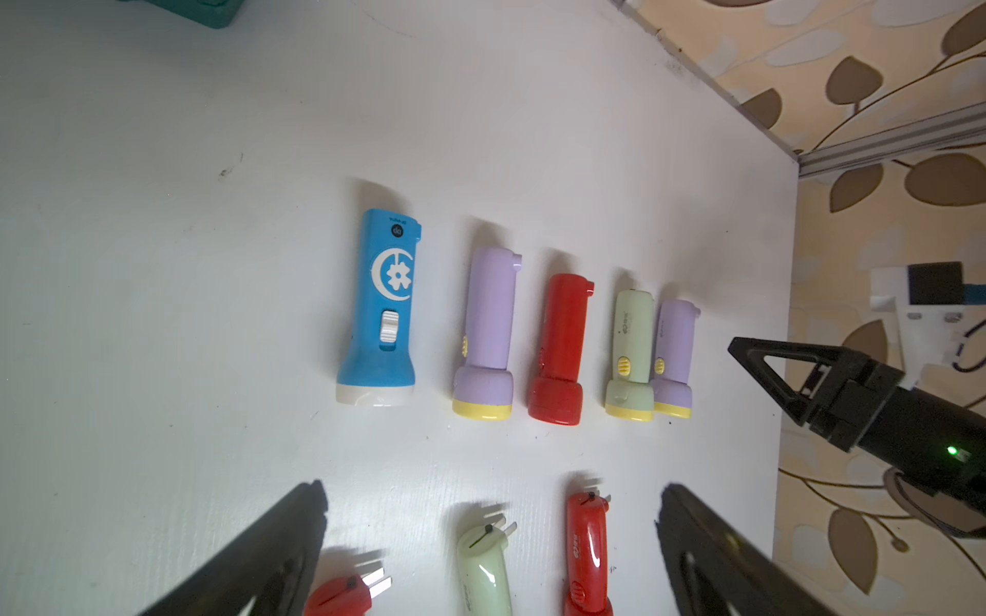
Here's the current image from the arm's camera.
What lateral offset do the fingertips have to make up to be aligned with the red flashlight at [552, 401]? No need to be exact. Tell me briefly. Answer: It's 0.05 meters to the right.
Fingertips: closer than 0.32 meters to the purple flashlight at [484, 381]? Write 1 for yes and 0 for no. Answer: 1
I want to know the distance between the gripper fingertips and the blue flashlight at [375, 381]. No need to be exact. Tell me briefly. Answer: That's about 0.13 meters.
Depth reading at the red flashlight at [552, 401]? No need to be exact. Tell me briefly. Answer: Estimated at 0.28 meters.
